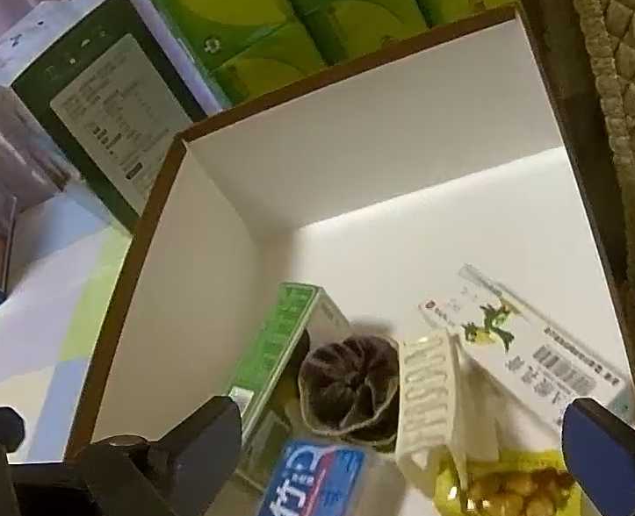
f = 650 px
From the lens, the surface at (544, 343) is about 30.7 centimeters away.
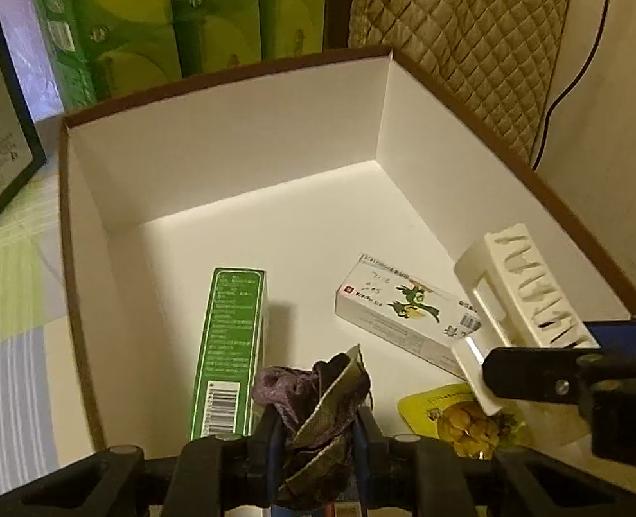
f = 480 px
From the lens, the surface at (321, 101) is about 35.5 centimeters away.
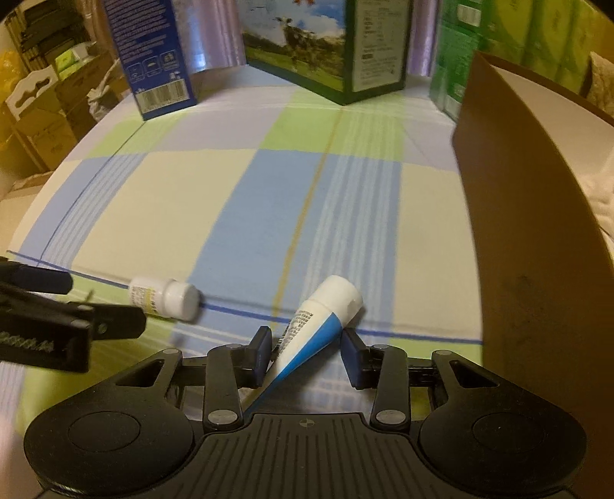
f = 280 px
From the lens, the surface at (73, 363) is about 7.5 centimeters away.
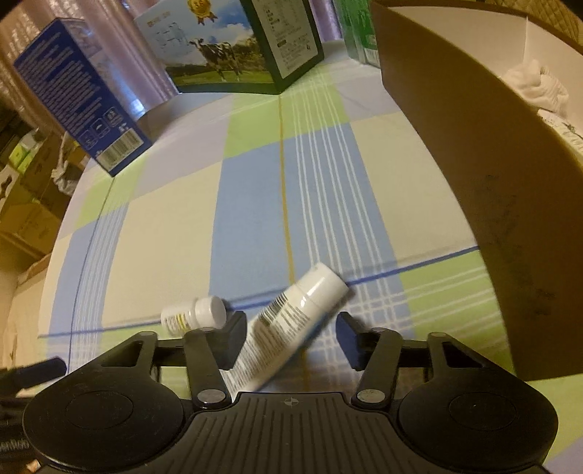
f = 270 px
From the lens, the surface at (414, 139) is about 23.2 centimeters away.
